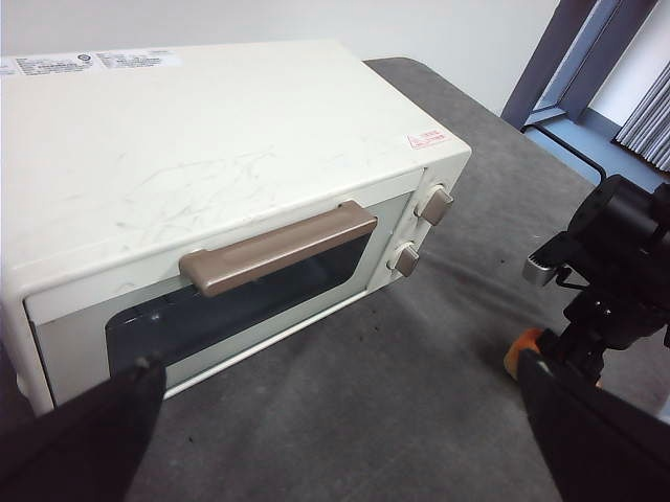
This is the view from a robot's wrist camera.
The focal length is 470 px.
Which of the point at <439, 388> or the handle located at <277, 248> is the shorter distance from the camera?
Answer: The nearer one is the handle located at <277, 248>.
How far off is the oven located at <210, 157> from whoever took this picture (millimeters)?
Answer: Approximately 314 mm.
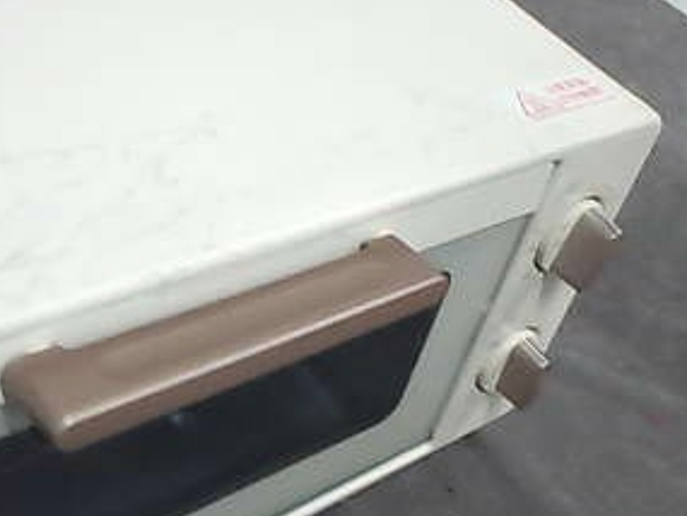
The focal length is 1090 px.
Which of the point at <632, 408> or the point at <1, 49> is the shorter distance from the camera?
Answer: The nearer one is the point at <1, 49>.
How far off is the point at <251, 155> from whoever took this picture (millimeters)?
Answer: Approximately 347 mm.
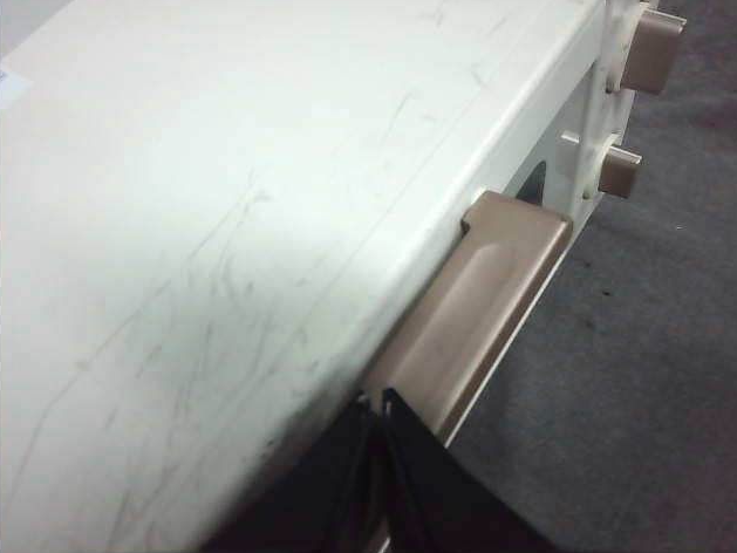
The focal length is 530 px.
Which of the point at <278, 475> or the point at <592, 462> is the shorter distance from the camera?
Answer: The nearer one is the point at <278, 475>.
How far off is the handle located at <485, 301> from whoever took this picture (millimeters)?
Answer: Approximately 136 mm.
